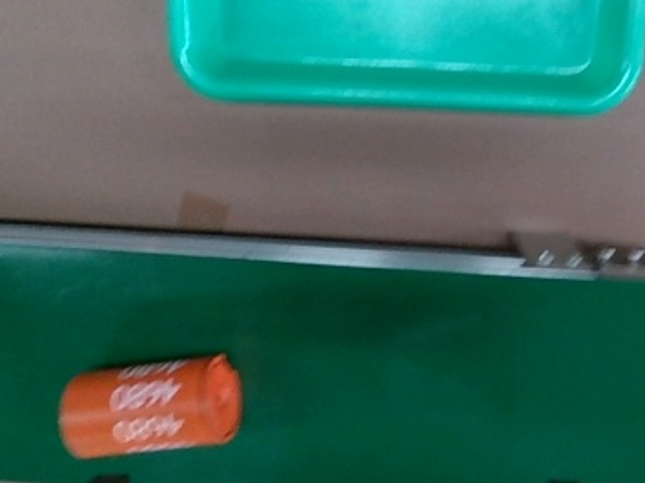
point (290, 221) camera depth: 17.1 in
point (644, 11) / point (611, 102) distance: 1.9 in
point (237, 445) z-depth: 16.0 in
distance from camera to point (139, 59): 16.5 in
point (545, 263) to point (139, 59) dist: 10.1 in
depth reading for point (545, 263): 14.0 in
distance point (290, 221) to point (254, 117): 2.6 in
depth difference (point (254, 117) farther than point (611, 102)): 2.3 in
